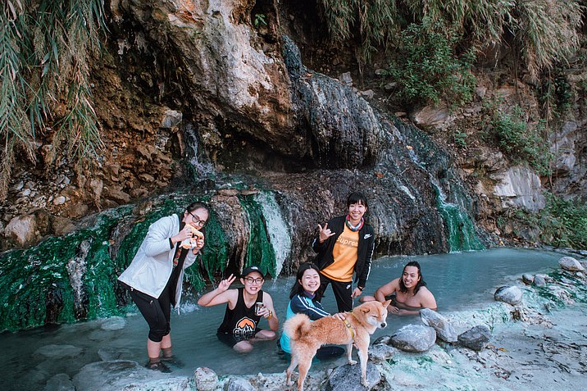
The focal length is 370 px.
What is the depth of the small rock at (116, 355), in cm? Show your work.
Edge pixels: (98, 355), (131, 352)
True span ≈ 31.6 cm
Span in pixels = √((131 - 98)² + (355 - 352)²) = 33 px
Distance from the camera = focal length × true span / span in pixels = 370 × 31.6 / 33 = 354.3 cm
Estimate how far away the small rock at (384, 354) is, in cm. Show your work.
Edge pixels: (368, 350), (396, 350)
True span ≈ 24.0 cm
Span in pixels = 396 - 368 = 28 px
Distance from the camera = focal length × true span / span in pixels = 370 × 24.0 / 28 = 317.1 cm
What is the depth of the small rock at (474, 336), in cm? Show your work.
Edge pixels: (457, 338), (490, 338)
True span ≈ 31.5 cm
Span in pixels = 490 - 457 = 33 px
Distance from the camera = focal length × true span / span in pixels = 370 × 31.5 / 33 = 353.2 cm
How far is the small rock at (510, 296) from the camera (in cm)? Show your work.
Edge pixels: (493, 295), (522, 295)
True span ≈ 38.1 cm
Span in pixels = 522 - 493 = 29 px
Distance from the camera = focal length × true span / span in pixels = 370 × 38.1 / 29 = 486.1 cm
